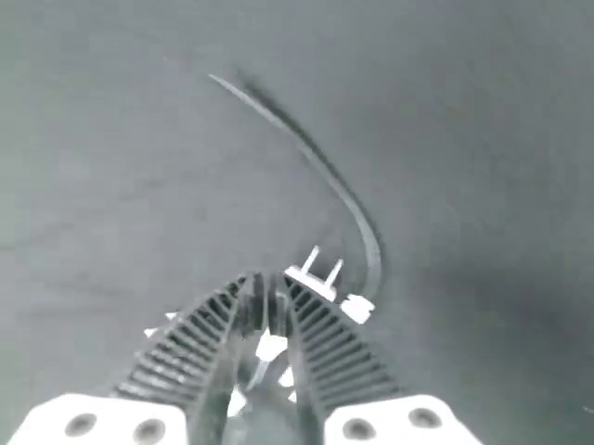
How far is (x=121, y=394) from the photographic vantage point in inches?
3.16

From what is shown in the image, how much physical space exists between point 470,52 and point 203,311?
0.162 m

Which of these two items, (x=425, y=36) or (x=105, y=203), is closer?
(x=425, y=36)

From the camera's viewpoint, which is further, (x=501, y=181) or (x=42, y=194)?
(x=42, y=194)

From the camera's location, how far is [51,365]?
0.718 feet

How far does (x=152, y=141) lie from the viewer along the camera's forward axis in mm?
208

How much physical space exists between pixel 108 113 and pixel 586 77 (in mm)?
220

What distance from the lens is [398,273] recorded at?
0.195 m

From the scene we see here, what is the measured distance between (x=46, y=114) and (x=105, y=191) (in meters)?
0.050

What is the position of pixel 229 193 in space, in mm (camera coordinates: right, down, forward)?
(-30, -11, 204)

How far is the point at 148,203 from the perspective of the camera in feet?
0.687

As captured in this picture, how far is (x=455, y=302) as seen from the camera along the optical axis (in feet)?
0.629

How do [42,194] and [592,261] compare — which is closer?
[592,261]

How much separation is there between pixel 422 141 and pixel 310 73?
0.060 meters

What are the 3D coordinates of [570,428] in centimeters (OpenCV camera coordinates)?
(12.4, 9.5, 18.6)

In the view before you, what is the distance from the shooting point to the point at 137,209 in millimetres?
210

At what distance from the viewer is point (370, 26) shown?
0.631ft

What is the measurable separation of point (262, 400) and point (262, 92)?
0.148 metres

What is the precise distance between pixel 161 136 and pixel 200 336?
0.137m

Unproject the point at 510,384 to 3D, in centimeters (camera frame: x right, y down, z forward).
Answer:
(9.8, 7.5, 19.0)

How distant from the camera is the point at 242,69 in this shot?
7.91 inches
